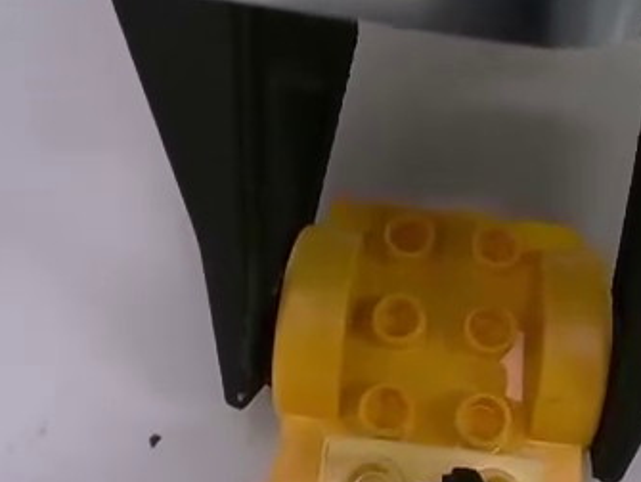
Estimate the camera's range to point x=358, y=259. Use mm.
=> about 122 mm
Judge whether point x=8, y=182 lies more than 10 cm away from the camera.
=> yep
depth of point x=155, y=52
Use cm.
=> about 10.3 cm
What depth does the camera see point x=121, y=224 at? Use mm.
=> about 167 mm
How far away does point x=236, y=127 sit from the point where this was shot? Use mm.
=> about 105 mm
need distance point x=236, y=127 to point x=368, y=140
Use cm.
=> about 6.9 cm
